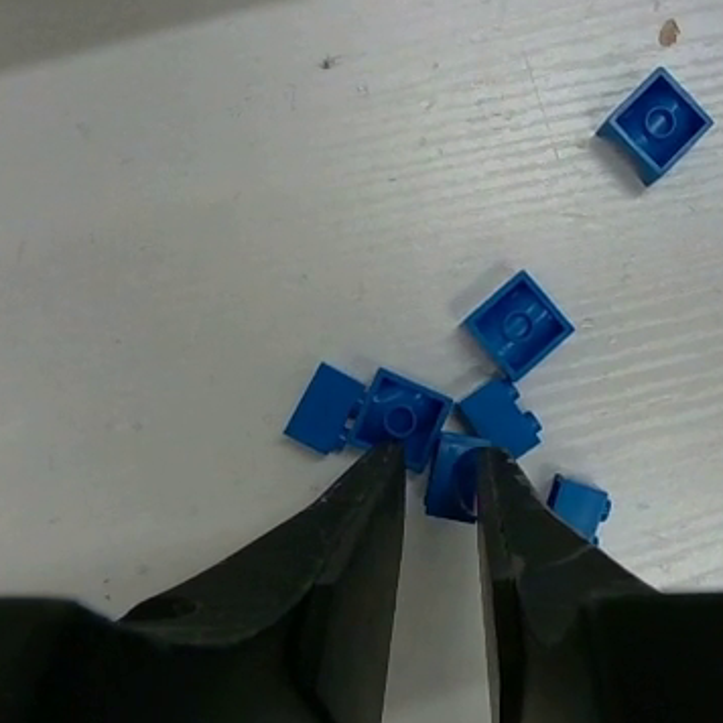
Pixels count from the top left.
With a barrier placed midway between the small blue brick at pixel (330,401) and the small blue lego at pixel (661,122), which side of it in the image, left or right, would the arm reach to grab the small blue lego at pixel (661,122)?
Right
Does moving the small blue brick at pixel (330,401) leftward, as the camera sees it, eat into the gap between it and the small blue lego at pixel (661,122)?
No
